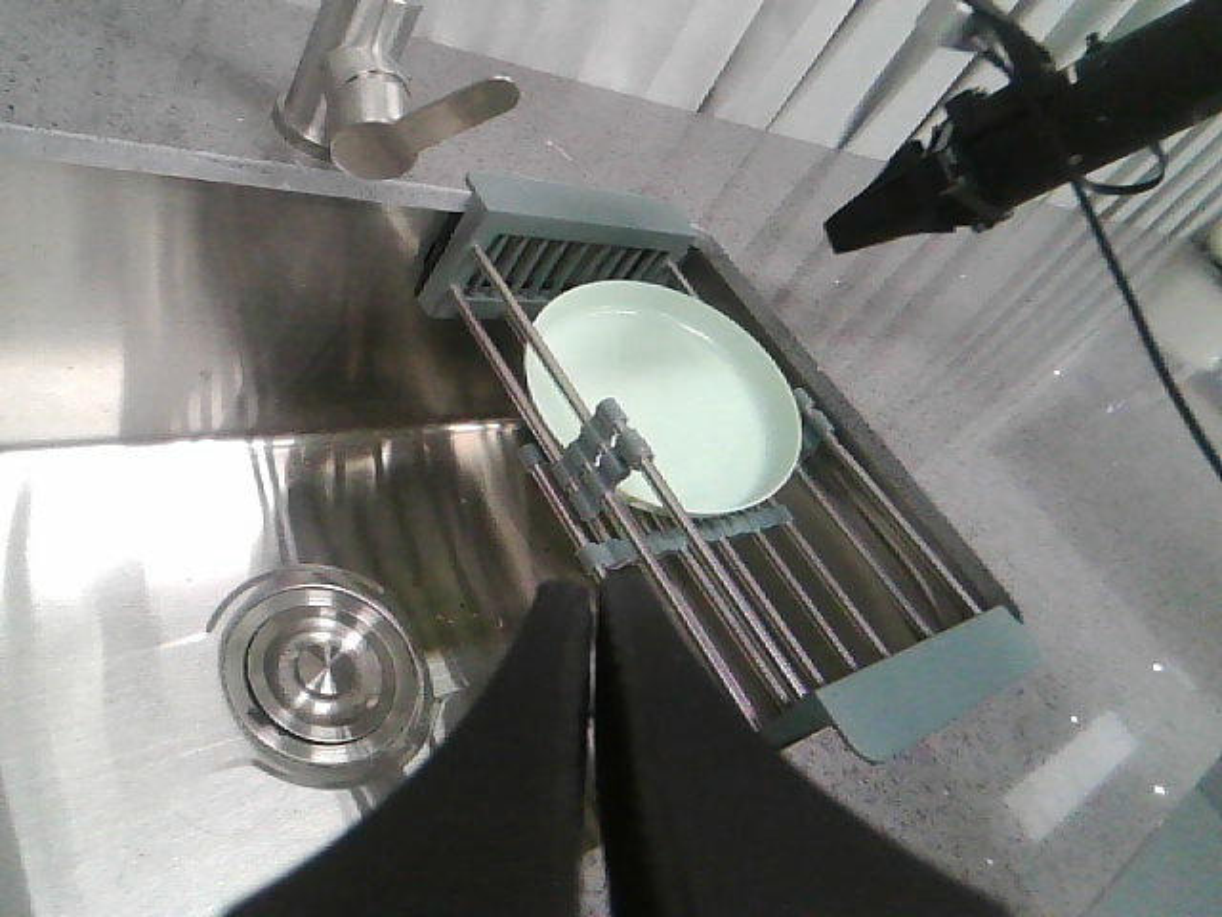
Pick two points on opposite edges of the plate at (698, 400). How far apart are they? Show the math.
Actual size ≈ 17.6 cm
Opposite edges: (588, 285), (779, 486)
Size in pixels = sqrt((779 - 588)^2 + (486 - 285)^2) = 277 px
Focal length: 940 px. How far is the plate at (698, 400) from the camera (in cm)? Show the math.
Depth = focal length * actual size / size in pixels = 940 * 17.6 / 277 = 59.7 cm
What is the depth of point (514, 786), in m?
0.072
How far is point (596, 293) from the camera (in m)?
0.608
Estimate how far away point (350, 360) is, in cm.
58.9
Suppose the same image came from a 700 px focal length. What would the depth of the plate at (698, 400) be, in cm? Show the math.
Depth = focal length * actual size / size in pixels = 700 * 17.6 / 277 = 44.5 cm
